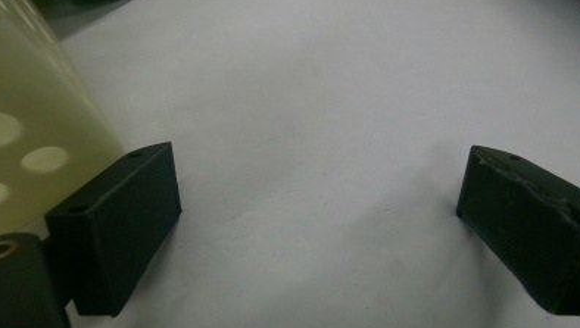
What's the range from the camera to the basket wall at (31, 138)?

About 7.5 centimeters.

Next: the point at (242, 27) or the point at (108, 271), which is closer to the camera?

The point at (108, 271).

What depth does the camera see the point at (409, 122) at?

About 11.3 centimeters.

